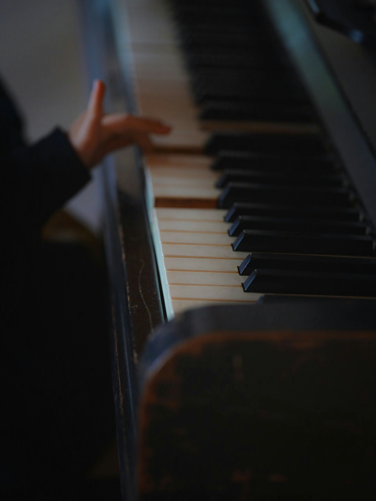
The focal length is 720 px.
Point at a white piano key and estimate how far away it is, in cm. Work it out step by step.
Pixel: (212, 293)
Endpoints: (169, 290), (260, 296)
Size in the image = sqrt((260 - 169)^2 + (296 - 290)^2) = 91 px
Actual size ≈ 5.6 cm
Depth = focal length * actual size / size in the image = 720 * 5.6 / 91 = 44.3 cm
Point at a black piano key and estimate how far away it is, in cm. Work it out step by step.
Pixel: (296, 226)
Endpoints: (232, 224), (367, 228)
Size in the image = sqrt((367 - 232)^2 + (228 - 224)^2) = 135 px
Actual size ≈ 9.3 cm
Depth = focal length * actual size / size in the image = 720 * 9.3 / 135 = 49.6 cm
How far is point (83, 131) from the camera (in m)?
0.60
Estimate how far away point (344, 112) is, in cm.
52.7
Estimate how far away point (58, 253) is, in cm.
70.7
